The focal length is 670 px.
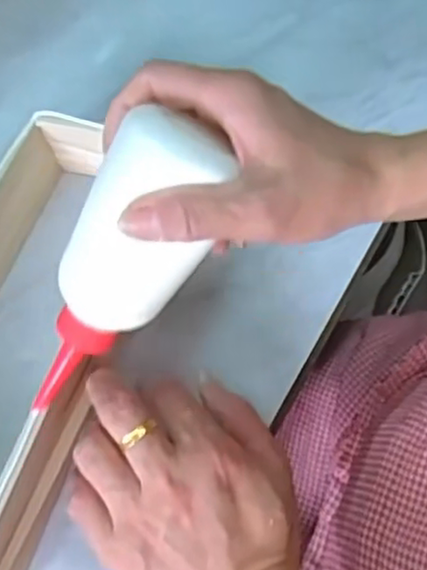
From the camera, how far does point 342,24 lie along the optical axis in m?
0.527

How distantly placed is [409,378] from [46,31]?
41.4 cm

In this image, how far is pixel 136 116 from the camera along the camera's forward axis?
11.34 inches

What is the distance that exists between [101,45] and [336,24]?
0.199 metres

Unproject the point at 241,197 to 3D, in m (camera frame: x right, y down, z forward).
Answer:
(0.012, -0.037, 0.277)

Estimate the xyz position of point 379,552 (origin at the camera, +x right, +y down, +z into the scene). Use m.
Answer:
(0.091, 0.143, 0.378)

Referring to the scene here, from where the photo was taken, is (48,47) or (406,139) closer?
(406,139)

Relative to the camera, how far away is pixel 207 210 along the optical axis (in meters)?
0.277

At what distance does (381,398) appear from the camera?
0.461 m

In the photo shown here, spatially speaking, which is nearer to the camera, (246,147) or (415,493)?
(246,147)

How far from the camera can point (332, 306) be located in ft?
1.353

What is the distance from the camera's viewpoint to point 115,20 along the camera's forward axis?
56.5cm

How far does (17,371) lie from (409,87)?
338mm

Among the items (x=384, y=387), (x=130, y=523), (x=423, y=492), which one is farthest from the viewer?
(x=384, y=387)

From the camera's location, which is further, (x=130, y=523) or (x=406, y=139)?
(x=130, y=523)

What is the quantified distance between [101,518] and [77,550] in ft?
0.157

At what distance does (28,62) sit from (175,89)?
0.308m

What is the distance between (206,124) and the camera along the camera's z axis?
305 millimetres

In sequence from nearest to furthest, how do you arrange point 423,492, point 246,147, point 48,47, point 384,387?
1. point 246,147
2. point 423,492
3. point 384,387
4. point 48,47

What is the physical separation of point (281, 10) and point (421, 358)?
0.313m

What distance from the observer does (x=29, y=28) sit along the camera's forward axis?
575 millimetres

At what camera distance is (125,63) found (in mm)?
541

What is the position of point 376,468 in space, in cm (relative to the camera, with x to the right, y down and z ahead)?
(9.7, 10.7, 40.6)
